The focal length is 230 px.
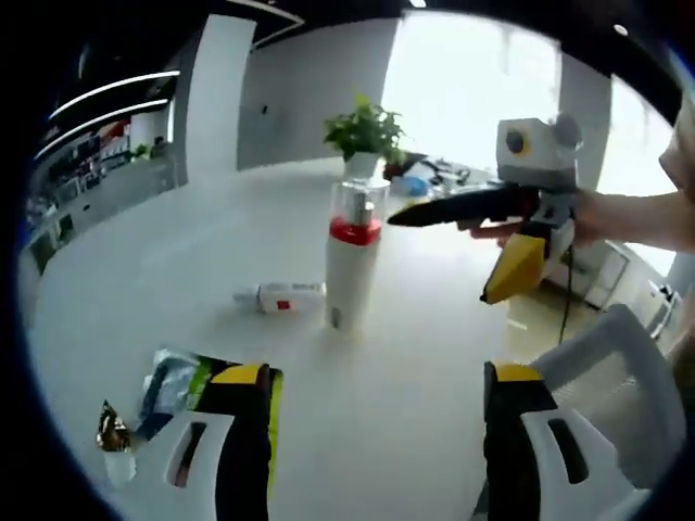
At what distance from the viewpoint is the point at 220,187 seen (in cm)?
67.7

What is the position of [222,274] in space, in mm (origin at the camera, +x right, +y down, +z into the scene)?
(-223, 10, 297)

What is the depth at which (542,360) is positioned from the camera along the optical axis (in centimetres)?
18.3

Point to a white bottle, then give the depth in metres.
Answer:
(353, 261), 0.186 metres

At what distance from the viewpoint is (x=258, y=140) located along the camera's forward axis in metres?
2.499

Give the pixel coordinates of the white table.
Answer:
(163, 261)

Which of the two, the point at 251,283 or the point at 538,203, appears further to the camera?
the point at 251,283

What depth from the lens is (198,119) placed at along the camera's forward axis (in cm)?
151.3

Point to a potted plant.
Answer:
(364,130)

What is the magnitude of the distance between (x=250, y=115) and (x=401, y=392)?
11.490ft

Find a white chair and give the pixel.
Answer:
(619, 380)

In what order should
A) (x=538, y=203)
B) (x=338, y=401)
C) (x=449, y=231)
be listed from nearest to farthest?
1. (x=538, y=203)
2. (x=338, y=401)
3. (x=449, y=231)

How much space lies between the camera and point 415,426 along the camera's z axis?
0.546 feet

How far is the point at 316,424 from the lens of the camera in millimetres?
157

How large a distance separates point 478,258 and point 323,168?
90.9 cm

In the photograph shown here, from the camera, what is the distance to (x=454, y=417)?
6.86 inches

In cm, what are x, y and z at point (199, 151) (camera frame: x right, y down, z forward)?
(-184.0, -125.1, 173.9)

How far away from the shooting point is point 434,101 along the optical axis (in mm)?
1677

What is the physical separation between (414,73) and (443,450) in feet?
8.307

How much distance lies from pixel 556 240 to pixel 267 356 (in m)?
0.264

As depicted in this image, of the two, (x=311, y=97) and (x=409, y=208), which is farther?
(x=311, y=97)

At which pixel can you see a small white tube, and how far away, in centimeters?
[280, 295], 24.7 centimeters
